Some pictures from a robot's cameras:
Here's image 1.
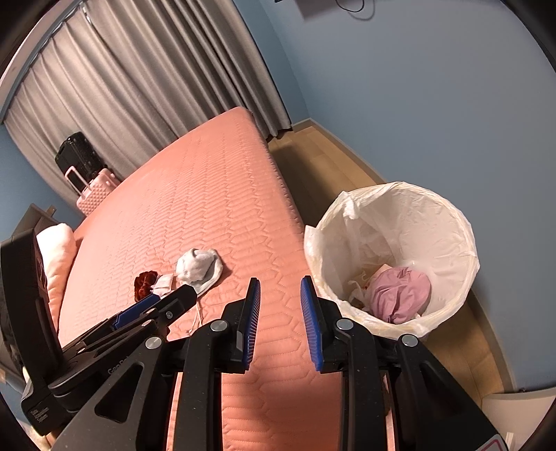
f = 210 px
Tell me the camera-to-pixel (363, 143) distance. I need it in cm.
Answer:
98.8cm
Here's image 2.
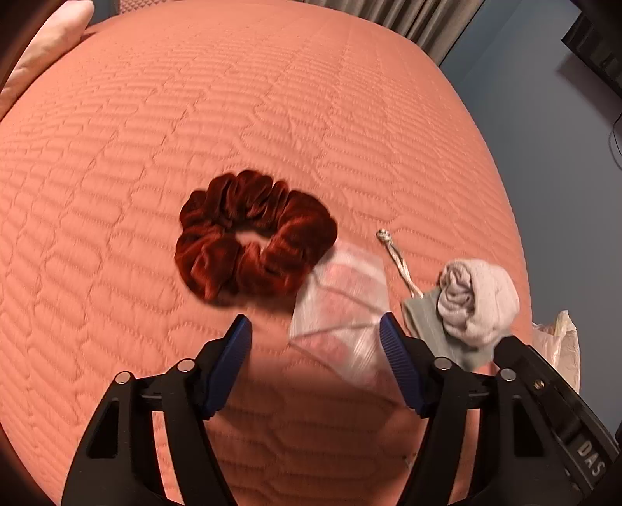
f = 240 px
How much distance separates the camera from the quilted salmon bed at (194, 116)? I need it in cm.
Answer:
16.7cm
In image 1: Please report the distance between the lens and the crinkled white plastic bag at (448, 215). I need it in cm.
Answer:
26.5cm
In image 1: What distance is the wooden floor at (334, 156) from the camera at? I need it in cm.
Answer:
130.4cm
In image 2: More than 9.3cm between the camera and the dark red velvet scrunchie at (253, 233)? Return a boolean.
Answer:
true
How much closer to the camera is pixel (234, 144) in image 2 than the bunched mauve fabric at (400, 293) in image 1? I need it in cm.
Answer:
19.9cm
